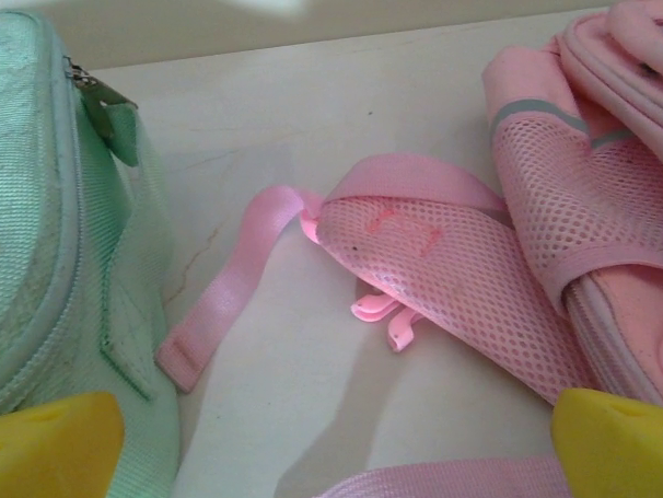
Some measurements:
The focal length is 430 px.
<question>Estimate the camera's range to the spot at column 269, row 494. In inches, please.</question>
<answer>5.7</answer>
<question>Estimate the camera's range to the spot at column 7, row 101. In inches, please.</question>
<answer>6.4</answer>
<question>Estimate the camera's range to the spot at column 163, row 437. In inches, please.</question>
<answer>5.7</answer>
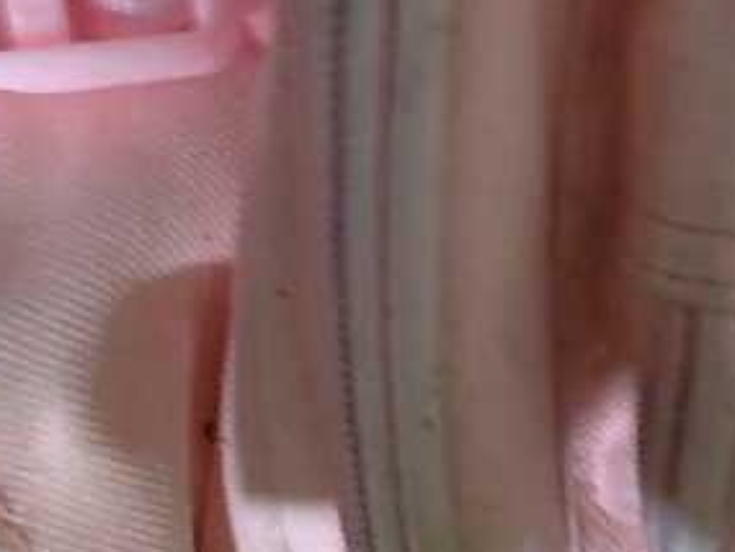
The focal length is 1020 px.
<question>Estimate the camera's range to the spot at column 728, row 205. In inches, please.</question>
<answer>3.6</answer>
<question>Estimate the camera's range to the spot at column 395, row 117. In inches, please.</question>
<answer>3.5</answer>
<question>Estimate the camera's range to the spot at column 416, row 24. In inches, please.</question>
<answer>3.4</answer>
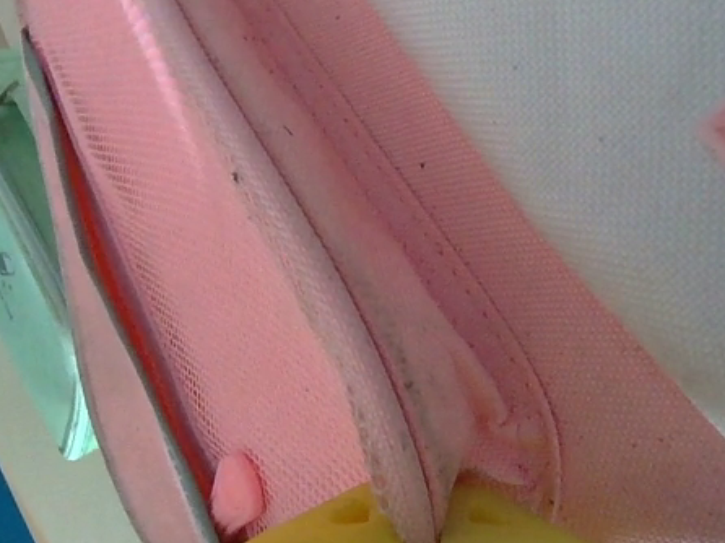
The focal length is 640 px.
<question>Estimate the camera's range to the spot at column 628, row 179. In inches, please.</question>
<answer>3.6</answer>
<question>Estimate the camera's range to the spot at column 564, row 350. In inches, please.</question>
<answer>4.2</answer>
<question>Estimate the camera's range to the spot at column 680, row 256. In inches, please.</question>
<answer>3.5</answer>
